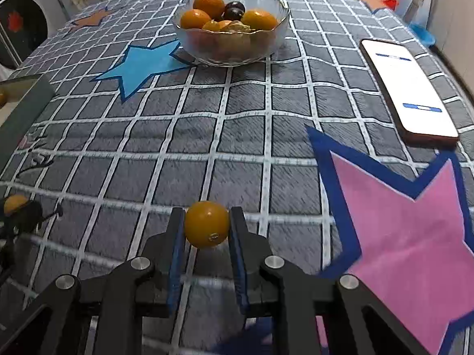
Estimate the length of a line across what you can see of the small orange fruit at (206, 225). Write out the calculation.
Physical span ≈ 2.3 cm
Edges: (206, 200), (206, 248)
Span in pixels = 248 − 200 = 48 px
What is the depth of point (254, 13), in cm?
20.9
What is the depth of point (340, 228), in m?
0.130
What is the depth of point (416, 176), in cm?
13.3
